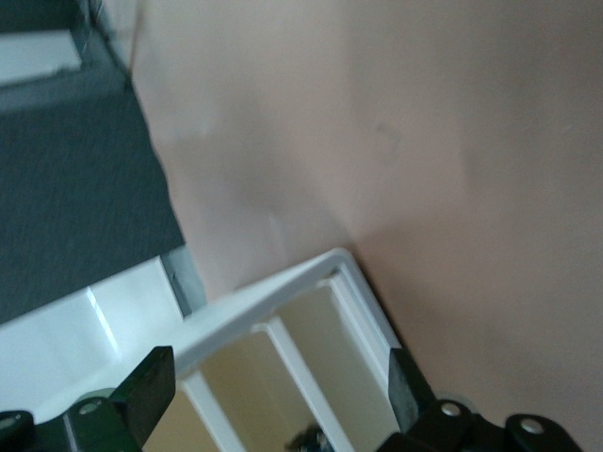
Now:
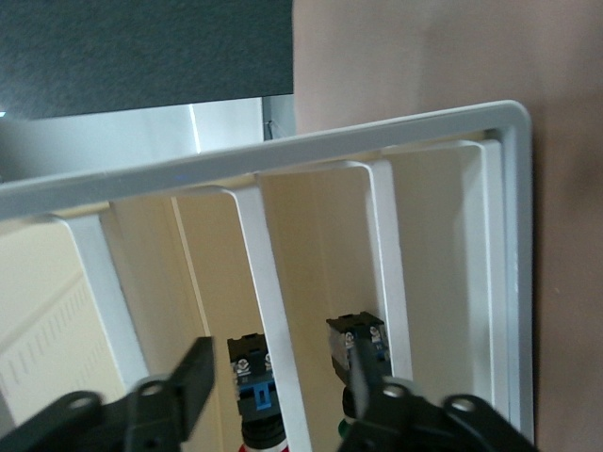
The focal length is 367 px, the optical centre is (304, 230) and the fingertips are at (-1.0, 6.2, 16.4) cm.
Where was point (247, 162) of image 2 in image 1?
[185, 360]
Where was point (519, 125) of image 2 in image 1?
[346, 261]
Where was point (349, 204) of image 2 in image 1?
[265, 351]
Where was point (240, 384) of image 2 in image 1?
out of view
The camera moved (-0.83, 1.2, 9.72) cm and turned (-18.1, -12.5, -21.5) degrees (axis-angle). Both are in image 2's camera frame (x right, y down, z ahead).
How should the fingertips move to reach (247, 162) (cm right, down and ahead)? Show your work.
Match in image 1: (185, 360)
Lens distortion: small
Without the rotation = (185, 360) rotated by (18.1, 12.5, 21.5) degrees = (256, 205)
Disparity in y = 205 − 162 = 43 px
Pixels from centre = 205 − 230 = -25 px
Depth = (focal length × move down − pixels from centre × move ahead) / disparity = (367 × 1.2 − (-25) × 9.72) / 43 = (440.4 − (-243)) / 43 = 683.4 / 43 = 15.9 cm
Right of the camera = (x − centre x) × depth / focal length = (247 − 304) × 15.9 / 367 = -2.5 cm
Down from the camera = (y − centre y) × depth / focal length = (162 − 230) × 15.9 / 367 = -2.9 cm
From the fingertips = (right, down, depth) − fingertips = (-2.5, -2.9, 15.9) − (-1.0, 6.2, 16.4) = (-1.5, -9.1, -0.5) cm
Between the fingers? no
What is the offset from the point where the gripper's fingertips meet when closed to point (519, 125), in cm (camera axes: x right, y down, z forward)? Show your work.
Match in image 1: (346, 261)
Lens distortion: small
Without the rotation = (346, 261) rotated by (18.1, 12.5, 21.5) degrees = (438, 175)
Disparity in x = 438 − 519 = -81 px
Pixels from centre = 438 − 304 = 134 px
Depth = (focal length × move right − pixels from centre × move ahead) / disparity = (367 × (-0.83) − 134 × 9.72) / (-81) = (-304.61 − 1302.48) / (-81) = -1607.09 / (-81) = 19.8 cm
Right of the camera ≈ 11.8 cm
Down from the camera ≈ -5.7 cm
From the fingertips = (right, down, depth) − fingertips = (11.8, -5.7, 19.8) − (-1.0, 6.2, 16.4) = (12.8, -11.9, 3.4) cm
Between the fingers? no
